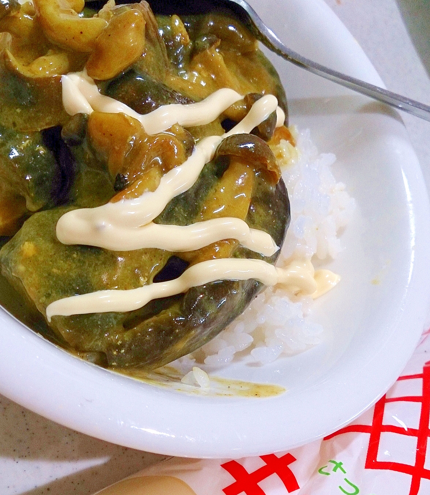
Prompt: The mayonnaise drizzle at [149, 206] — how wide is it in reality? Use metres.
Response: My estimate is 0.120 metres.

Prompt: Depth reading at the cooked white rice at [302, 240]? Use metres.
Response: The cooked white rice at [302, 240] sits about 0.340 metres away.

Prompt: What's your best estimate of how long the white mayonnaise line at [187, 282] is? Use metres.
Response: Around 0.102 metres long.

